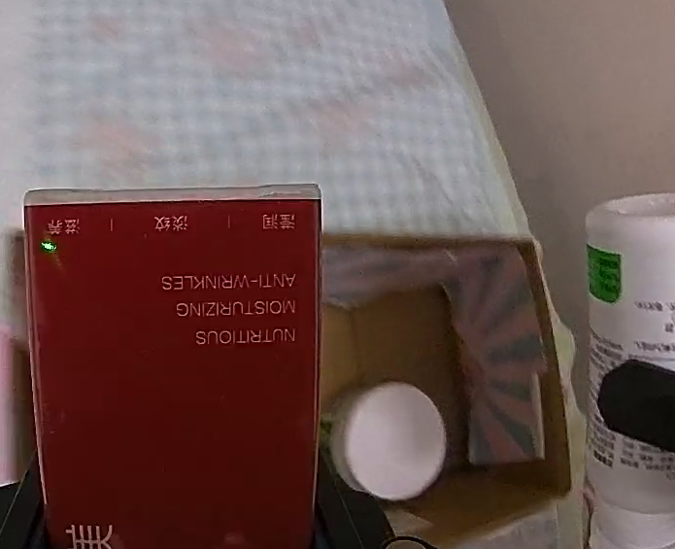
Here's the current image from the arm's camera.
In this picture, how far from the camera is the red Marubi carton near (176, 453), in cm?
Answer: About 8.2 cm.
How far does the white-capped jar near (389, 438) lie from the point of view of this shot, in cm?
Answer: About 34.8 cm.
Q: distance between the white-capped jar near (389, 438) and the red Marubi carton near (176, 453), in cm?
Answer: About 28.0 cm.
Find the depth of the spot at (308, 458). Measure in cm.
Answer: About 8.8 cm.
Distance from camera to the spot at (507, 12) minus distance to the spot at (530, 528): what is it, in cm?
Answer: About 28.0 cm.
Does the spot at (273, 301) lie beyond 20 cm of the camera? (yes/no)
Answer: No.
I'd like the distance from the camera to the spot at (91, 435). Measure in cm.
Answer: About 7.9 cm.
